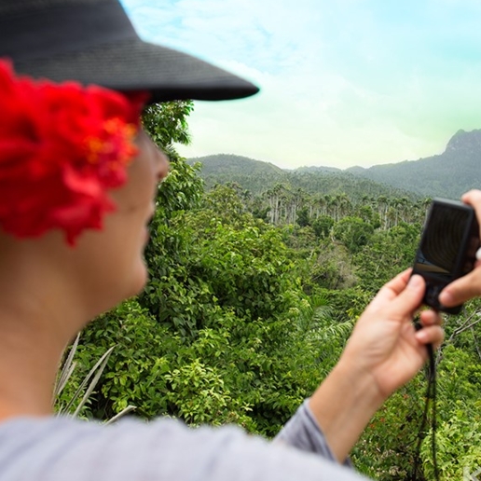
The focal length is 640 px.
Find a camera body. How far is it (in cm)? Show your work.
Position in the image: (446, 248)
Endpoints: (433, 308), (456, 201)
Size in the image = sqrt((456 - 433)^2 + (308 - 201)^2) = 109 px
True size ≈ 9.3 cm
Depth = focal length * true size / size in the image = 640 * 9.3 / 109 = 54.6 cm
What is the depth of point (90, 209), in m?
0.34
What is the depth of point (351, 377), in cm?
52.8
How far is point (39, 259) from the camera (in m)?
0.38
